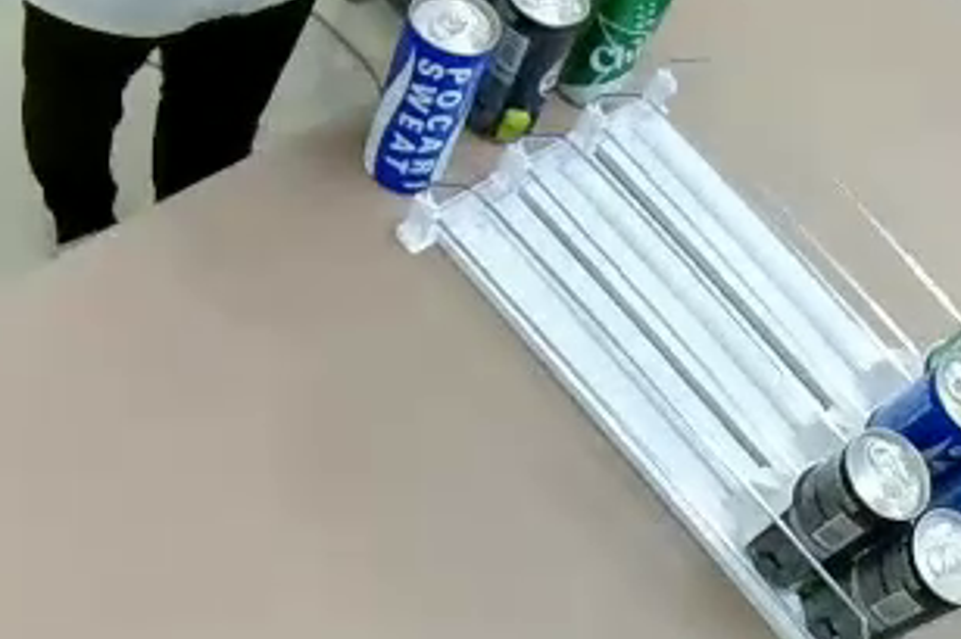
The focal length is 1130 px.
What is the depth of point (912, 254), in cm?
81.7
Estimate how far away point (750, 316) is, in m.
0.732
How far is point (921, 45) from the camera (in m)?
0.940
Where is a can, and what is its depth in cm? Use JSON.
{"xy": [447, 38], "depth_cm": 58.0}
